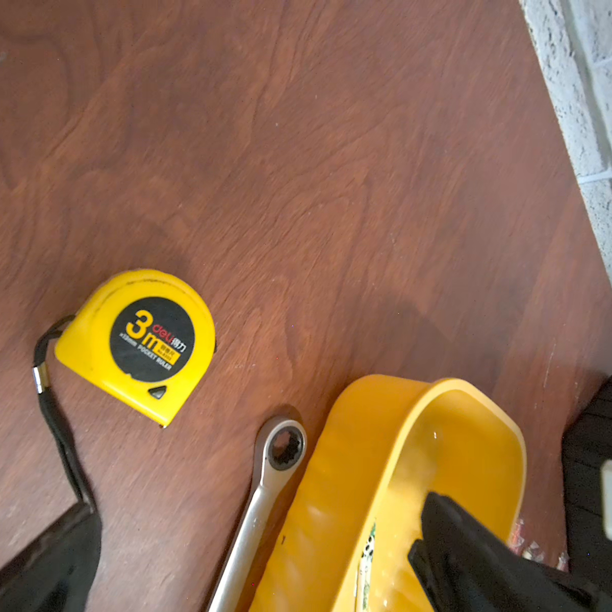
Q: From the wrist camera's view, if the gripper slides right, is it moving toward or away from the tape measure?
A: Away from.
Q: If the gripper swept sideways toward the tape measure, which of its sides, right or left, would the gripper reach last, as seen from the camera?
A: Left.
